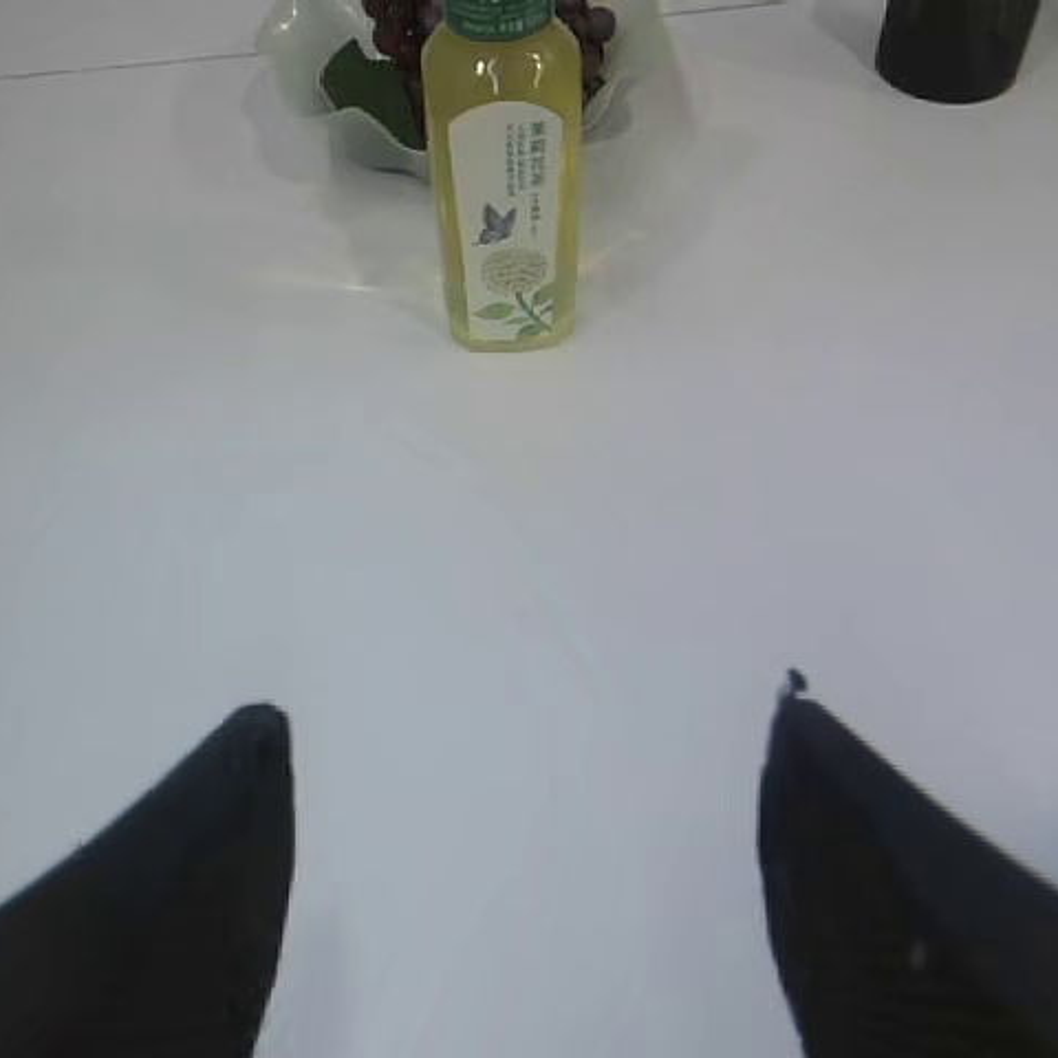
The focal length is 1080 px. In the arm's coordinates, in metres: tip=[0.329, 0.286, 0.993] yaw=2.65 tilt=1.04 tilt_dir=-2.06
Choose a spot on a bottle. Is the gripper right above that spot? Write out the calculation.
Bottle: at (505, 179)
Where the gripper would land: below the picture
Error right in the picture ≈ -0.005 m
Error up in the picture ≈ 0.314 m
Picture right, in the arm's axes = (cos(yaw), sin(yaw)) = (cos(2.65), sin(2.65)) = (-0.882, 0.472)
Picture up, in the arm's axes = (-sin(yaw), cos(yaw)) = (-0.472, -0.882)
Move = error right × picture right + error up × picture up = -0.005 × (-0.882, 0.472) + 0.314 × (-0.472, -0.882) = (-0.144, -0.279) m
New position = tip + move = (0.329, 0.286) + (-0.144, -0.279) = (0.185, 0.007) m
Distance to move = √((-0.144)² + (-0.279)²) = 0.314 m
Lined up (within 0.02 m)? 0.314 ≥ 0.02, so no
